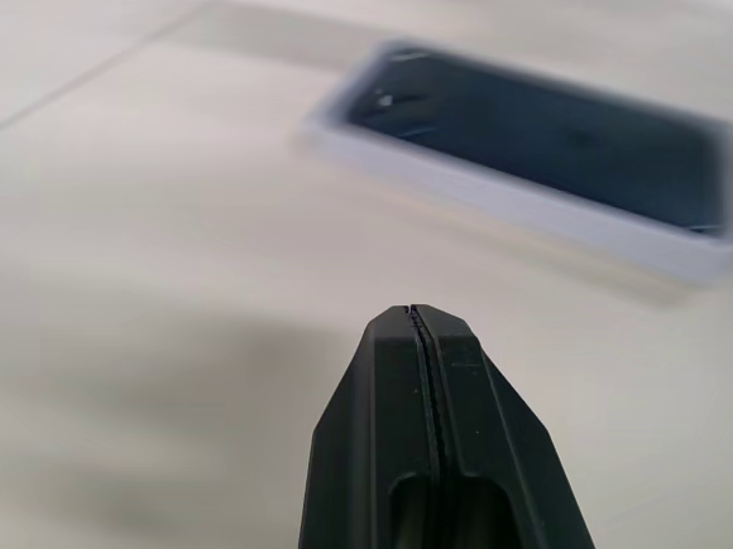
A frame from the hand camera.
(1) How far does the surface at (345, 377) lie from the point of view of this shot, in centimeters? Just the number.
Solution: 7.5
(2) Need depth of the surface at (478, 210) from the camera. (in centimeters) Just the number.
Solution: 20.1
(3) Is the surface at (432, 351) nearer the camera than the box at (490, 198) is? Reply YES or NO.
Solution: YES
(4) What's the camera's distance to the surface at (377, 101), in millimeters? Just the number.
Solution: 233
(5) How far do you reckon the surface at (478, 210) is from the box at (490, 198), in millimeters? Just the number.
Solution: 9
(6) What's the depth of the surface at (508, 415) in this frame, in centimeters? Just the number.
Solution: 6.5
